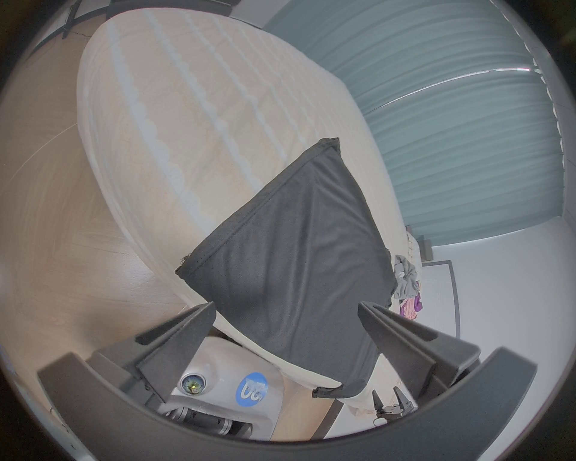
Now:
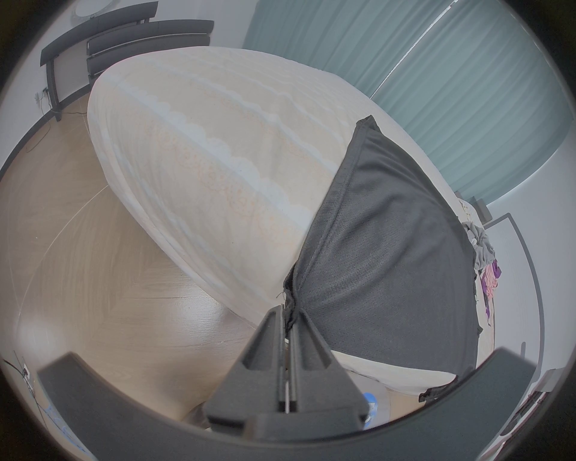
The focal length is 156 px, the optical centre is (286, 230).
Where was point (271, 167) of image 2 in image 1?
[197, 177]
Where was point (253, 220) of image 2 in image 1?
[169, 217]
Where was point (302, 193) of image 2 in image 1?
[213, 204]
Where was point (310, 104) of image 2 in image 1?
[276, 113]
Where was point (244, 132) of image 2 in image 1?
[188, 138]
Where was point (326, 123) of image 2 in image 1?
[279, 137]
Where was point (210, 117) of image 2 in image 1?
[165, 116]
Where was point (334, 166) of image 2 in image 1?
[259, 183]
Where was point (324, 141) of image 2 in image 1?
[263, 157]
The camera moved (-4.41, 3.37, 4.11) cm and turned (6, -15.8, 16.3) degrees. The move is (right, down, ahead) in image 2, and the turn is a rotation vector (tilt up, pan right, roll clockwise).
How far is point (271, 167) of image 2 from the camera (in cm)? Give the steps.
Same point in image 1: (197, 177)
Lens distortion: too large to triangulate
Estimated depth ≈ 11.6 cm
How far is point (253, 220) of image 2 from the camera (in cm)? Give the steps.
Same point in image 1: (169, 217)
Lens distortion: too large to triangulate
Estimated depth ≈ 10.2 cm
